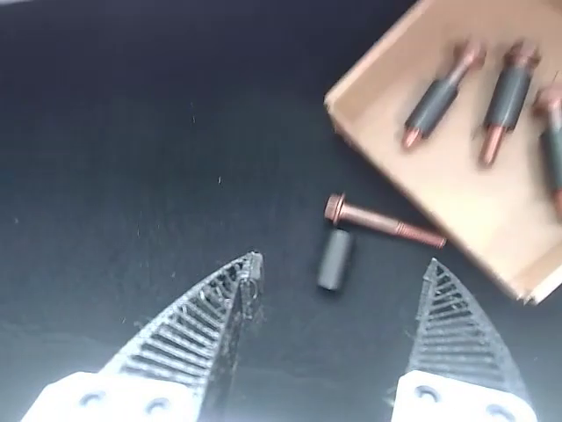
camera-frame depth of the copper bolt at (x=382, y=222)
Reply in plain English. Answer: Depth: 24.6 cm.
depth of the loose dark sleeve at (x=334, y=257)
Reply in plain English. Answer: Depth: 24.5 cm.
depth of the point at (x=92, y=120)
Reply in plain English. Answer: Depth: 33.7 cm.
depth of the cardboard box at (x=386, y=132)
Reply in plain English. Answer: Depth: 25.8 cm.
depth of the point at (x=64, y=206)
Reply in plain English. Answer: Depth: 32.9 cm.
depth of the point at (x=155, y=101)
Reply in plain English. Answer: Depth: 32.1 cm.
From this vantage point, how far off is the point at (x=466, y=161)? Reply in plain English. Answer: Roughly 24.0 cm.
